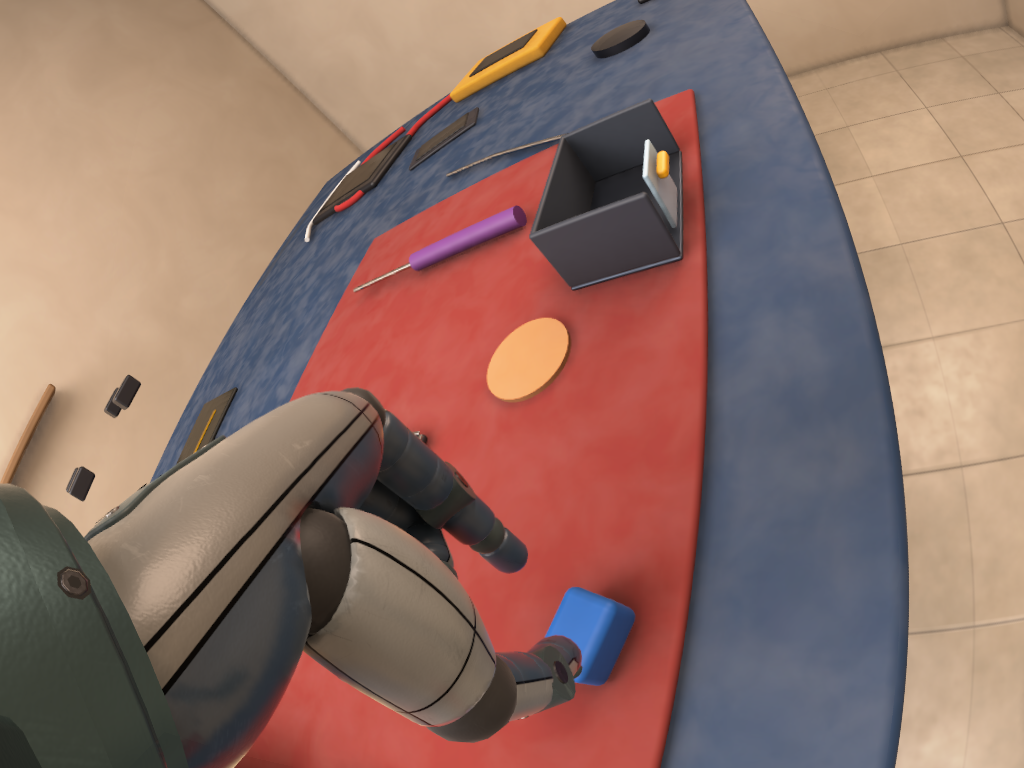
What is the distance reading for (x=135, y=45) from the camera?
1468 millimetres

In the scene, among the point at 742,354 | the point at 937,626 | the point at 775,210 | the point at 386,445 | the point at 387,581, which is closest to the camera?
the point at 387,581

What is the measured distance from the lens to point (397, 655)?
7.6cm

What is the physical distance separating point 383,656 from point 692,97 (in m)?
0.536

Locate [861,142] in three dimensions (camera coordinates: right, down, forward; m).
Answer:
(1.093, -0.755, 1.226)

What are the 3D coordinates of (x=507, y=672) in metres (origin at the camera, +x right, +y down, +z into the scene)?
(-0.001, 0.062, 0.098)

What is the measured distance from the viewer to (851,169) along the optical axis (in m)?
1.205

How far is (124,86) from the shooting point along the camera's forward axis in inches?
57.10

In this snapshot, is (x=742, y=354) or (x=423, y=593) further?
(x=742, y=354)

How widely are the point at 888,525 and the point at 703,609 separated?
3.60 inches

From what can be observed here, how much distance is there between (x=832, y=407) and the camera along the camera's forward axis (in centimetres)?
21.9

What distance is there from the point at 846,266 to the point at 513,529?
25.0 cm

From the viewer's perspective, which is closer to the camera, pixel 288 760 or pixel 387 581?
pixel 387 581

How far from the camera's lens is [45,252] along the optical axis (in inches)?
48.35

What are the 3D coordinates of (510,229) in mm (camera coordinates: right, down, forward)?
(-1, -150, 485)

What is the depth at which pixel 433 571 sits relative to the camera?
8.5cm

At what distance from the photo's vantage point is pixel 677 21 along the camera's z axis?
0.609 m

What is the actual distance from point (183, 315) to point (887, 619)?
6.850 ft

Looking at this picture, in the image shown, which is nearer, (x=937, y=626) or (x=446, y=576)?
(x=446, y=576)

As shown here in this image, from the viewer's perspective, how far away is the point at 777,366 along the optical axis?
0.251m

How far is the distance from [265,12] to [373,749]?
2737 millimetres

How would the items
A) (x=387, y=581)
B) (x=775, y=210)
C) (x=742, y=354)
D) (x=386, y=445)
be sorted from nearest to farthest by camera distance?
(x=387, y=581)
(x=386, y=445)
(x=742, y=354)
(x=775, y=210)

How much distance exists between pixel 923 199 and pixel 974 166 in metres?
0.227
